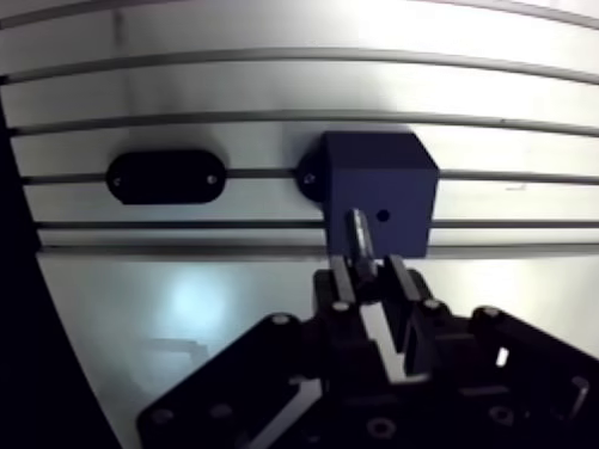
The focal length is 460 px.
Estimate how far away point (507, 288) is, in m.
0.429
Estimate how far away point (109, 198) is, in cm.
39.3
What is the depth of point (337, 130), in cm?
35.7
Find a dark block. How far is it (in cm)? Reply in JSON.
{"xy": [383, 168], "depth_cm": 30.0}
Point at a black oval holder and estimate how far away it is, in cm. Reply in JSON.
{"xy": [171, 177], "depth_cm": 36.5}
